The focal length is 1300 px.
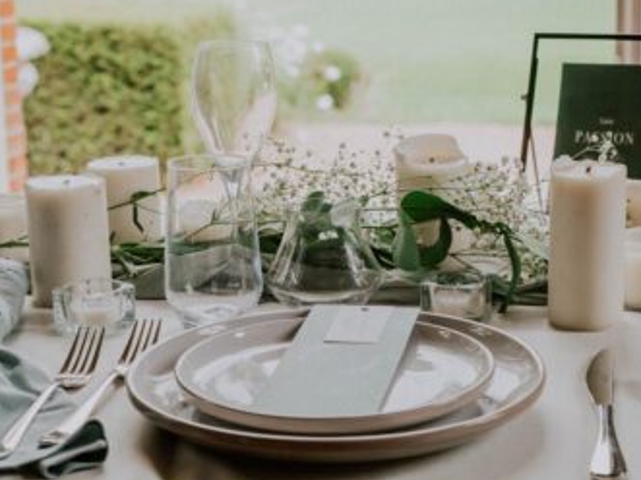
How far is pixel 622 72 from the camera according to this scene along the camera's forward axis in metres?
1.52

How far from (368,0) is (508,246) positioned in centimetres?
921

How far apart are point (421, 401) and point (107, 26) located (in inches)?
196

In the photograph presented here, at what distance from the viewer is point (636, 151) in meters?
1.52

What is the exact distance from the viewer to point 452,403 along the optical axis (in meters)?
0.96

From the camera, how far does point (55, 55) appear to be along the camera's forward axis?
5.86 m

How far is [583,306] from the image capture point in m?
1.25

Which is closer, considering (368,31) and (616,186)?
(616,186)

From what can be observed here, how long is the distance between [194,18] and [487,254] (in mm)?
4758

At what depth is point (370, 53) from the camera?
957cm

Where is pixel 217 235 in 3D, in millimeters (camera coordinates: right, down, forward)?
(-99, -5, 1254)

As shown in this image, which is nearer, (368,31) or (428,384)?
(428,384)

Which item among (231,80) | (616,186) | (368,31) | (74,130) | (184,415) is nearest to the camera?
(184,415)

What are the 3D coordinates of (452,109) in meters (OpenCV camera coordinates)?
(0.93, -0.92, 9.10)

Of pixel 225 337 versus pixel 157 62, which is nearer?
pixel 225 337

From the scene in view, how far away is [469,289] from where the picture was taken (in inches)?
50.3

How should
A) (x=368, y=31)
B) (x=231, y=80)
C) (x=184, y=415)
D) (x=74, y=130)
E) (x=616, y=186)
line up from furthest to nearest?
(x=368, y=31) → (x=74, y=130) → (x=231, y=80) → (x=616, y=186) → (x=184, y=415)

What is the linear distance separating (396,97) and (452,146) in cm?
772

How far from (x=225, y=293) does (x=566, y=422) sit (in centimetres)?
39

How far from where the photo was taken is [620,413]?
1.04 metres

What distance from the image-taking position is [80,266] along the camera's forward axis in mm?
1358

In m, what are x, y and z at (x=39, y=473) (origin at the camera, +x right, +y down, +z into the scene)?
(-0.20, 0.17, 0.93)

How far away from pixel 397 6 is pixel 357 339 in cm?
932
